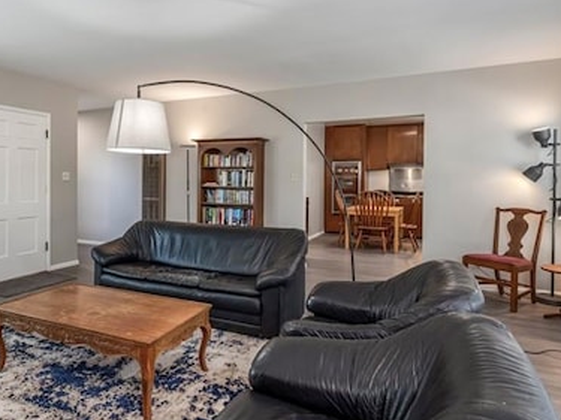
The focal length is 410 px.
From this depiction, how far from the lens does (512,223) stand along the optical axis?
479 cm

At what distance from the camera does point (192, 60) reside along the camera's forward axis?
4320 mm

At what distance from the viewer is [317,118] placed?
5675 mm

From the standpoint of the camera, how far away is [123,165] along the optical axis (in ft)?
22.9

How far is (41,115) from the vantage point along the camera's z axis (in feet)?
16.2

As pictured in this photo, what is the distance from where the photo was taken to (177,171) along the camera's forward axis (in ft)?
21.2

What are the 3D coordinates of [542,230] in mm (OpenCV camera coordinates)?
(2750, 198, 4825)

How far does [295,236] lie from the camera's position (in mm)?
3847

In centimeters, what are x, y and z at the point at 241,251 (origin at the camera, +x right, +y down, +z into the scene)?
(-39, 38, 390)

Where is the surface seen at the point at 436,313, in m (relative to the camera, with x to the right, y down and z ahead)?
(0.66, 0.44, 1.93)

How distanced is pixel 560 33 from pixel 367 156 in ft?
16.7

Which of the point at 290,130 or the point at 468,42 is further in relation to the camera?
the point at 290,130

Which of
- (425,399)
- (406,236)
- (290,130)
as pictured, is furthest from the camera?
(406,236)

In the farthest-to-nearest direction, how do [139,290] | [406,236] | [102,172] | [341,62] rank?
1. [406,236]
2. [102,172]
3. [341,62]
4. [139,290]

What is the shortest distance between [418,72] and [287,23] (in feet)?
7.68

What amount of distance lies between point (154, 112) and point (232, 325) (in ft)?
5.90

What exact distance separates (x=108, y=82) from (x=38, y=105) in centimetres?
94

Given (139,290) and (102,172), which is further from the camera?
(102,172)

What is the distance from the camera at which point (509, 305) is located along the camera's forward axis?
4.47 metres

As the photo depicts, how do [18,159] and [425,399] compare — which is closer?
[425,399]

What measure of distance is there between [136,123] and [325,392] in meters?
2.14

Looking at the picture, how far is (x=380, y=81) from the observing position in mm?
5338

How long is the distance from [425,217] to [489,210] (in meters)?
0.67
